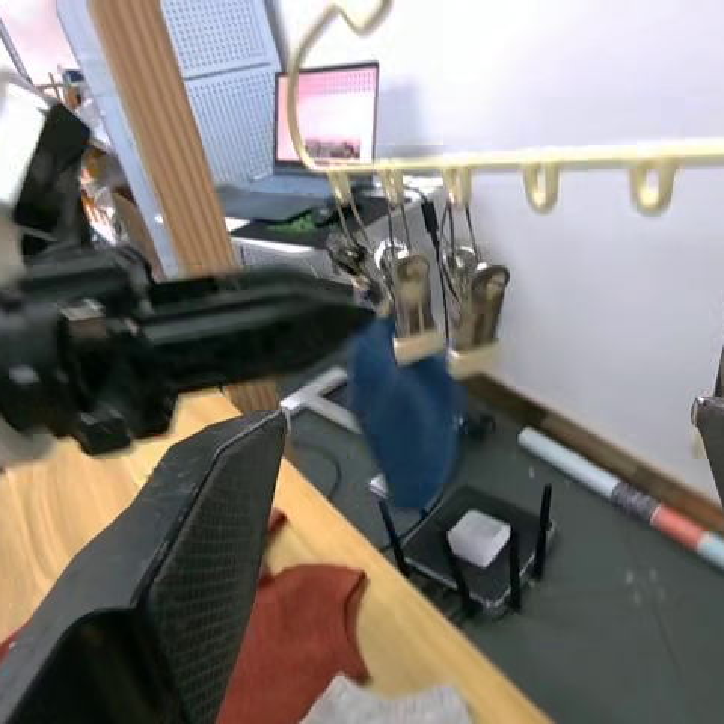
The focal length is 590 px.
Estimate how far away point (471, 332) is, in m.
0.203
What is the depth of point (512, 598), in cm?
96.0
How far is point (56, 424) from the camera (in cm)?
16.3
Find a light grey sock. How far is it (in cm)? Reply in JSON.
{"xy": [344, 702], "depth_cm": 28.4}
